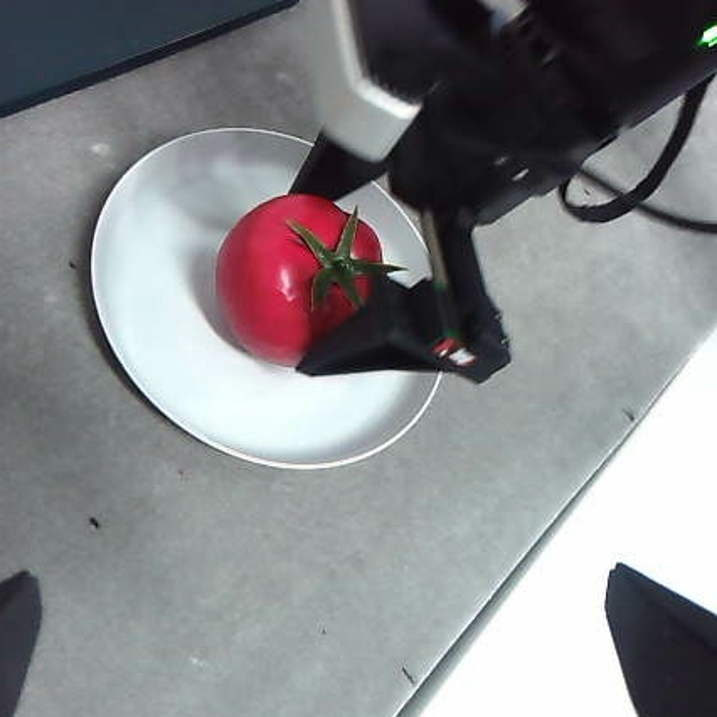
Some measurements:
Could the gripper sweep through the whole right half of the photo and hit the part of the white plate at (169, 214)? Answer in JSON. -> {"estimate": "no"}
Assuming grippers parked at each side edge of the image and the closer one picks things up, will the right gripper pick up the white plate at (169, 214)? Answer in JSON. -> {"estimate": "no"}
